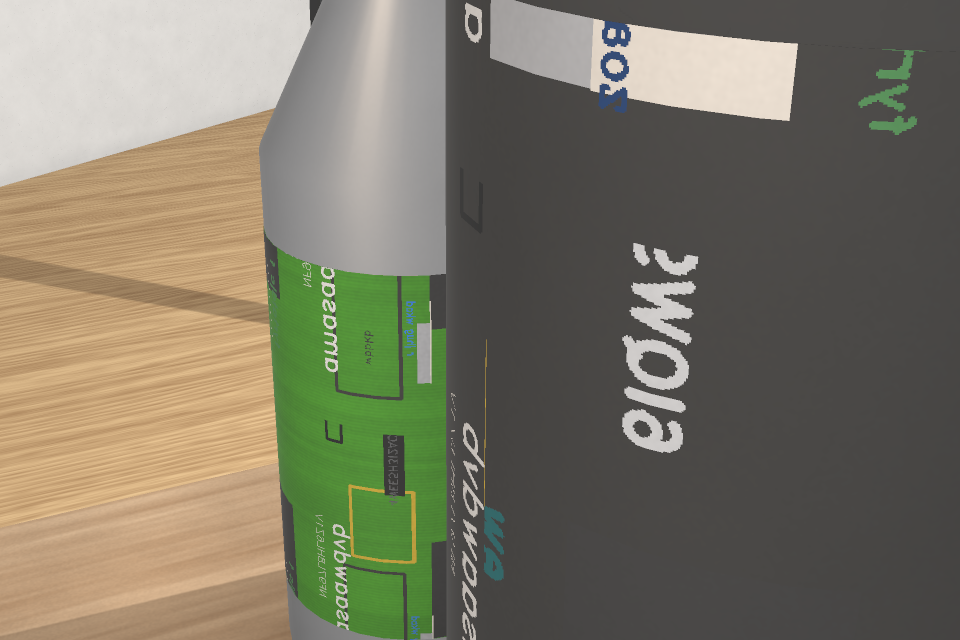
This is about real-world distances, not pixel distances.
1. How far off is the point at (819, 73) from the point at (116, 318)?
255.7 centimeters or so.
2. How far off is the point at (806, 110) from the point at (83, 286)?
272.8 centimeters or so.
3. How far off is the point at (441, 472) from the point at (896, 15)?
15.2 centimeters or so.
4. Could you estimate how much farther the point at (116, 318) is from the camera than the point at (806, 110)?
Close to 244.3 centimeters.
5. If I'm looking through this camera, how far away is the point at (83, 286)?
Looks like 269.5 centimeters.
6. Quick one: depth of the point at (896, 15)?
The camera is 10.1 centimeters from the point at (896, 15).
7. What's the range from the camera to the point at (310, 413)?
Roughly 24.0 centimeters from the viewpoint.
